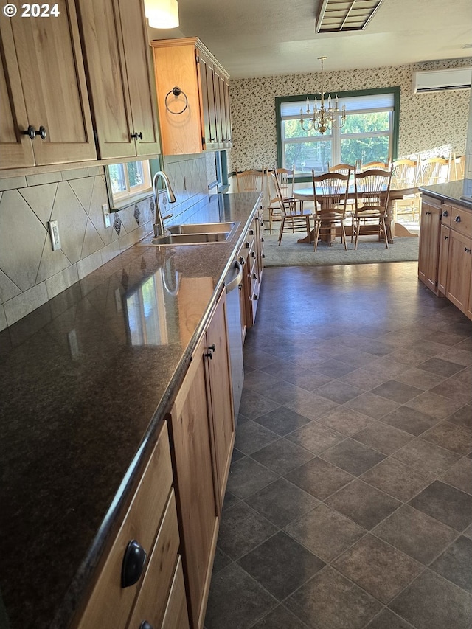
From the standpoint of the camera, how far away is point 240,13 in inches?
160

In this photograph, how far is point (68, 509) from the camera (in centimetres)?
67

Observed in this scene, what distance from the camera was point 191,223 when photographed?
3.39 metres

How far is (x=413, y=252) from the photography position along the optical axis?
5.94 metres

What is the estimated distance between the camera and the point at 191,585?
1174mm

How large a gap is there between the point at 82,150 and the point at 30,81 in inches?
11.3

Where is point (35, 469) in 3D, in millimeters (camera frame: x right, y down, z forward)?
(-316, 243, 770)

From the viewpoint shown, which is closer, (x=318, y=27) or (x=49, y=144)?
(x=49, y=144)

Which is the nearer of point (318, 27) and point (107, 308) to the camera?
point (107, 308)

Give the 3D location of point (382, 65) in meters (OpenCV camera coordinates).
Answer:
(2.42, -4.11, 8.10)

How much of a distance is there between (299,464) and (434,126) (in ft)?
26.3

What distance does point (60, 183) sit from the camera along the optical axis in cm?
182

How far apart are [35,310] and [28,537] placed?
1109 millimetres

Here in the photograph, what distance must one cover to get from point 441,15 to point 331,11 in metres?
1.36

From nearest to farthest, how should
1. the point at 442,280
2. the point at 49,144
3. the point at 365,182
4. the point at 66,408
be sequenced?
1. the point at 66,408
2. the point at 49,144
3. the point at 442,280
4. the point at 365,182

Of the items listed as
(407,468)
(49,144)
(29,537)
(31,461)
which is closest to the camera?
(29,537)

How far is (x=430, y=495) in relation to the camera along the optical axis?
1903 millimetres

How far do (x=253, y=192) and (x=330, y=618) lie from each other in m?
4.58

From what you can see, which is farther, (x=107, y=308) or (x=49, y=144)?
(x=107, y=308)

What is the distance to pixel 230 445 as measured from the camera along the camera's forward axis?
6.74 feet

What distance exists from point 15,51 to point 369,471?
1.90 metres

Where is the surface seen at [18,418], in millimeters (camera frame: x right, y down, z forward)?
(-416, 199, 938)

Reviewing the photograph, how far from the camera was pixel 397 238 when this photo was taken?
22.4 ft
